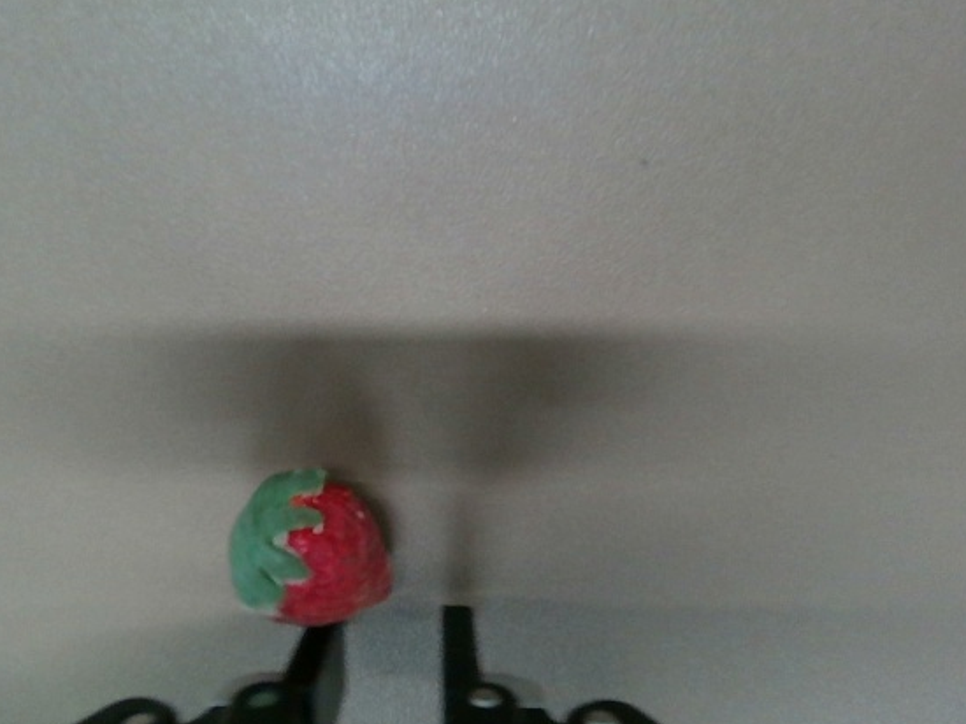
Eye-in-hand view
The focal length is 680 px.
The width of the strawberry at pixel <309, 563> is 1in.
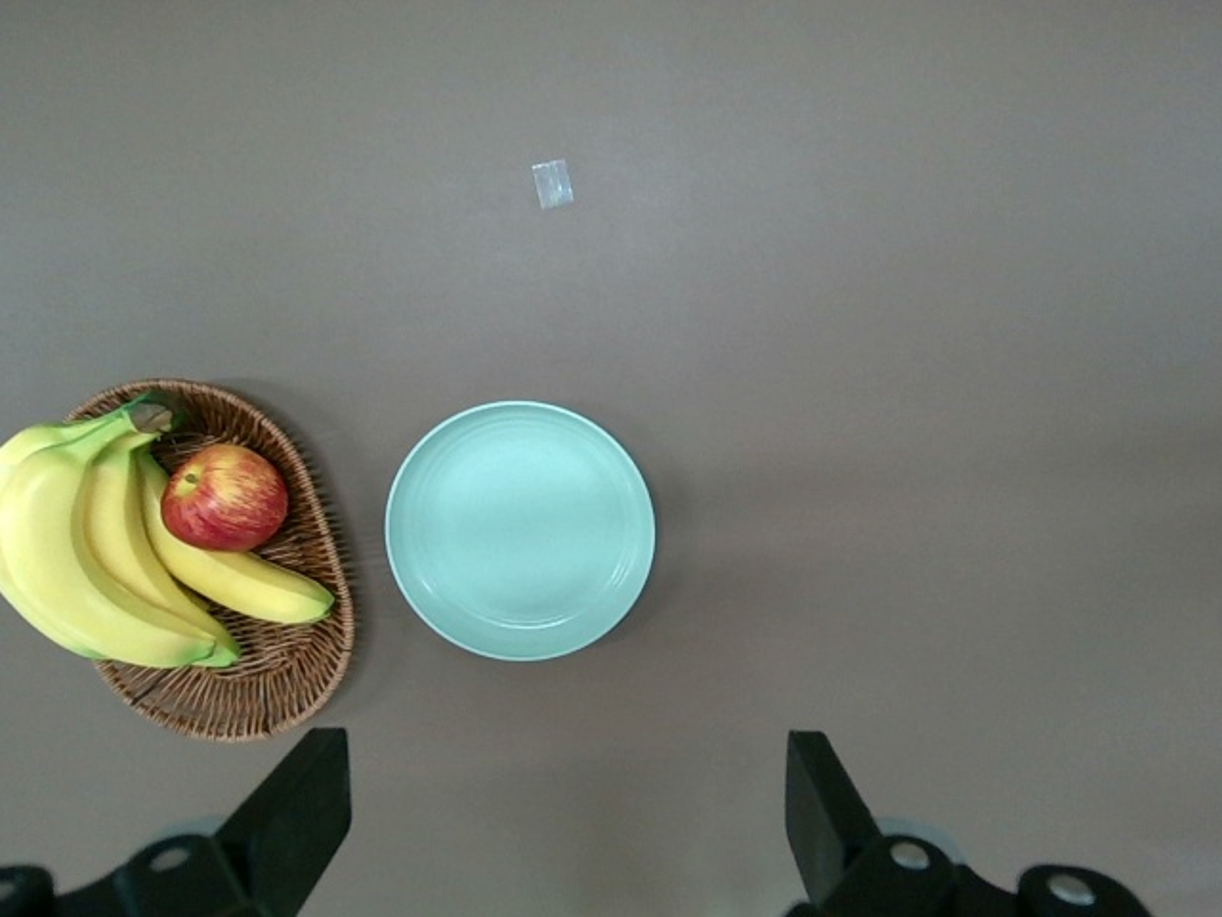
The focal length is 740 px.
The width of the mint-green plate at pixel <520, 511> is 8in.
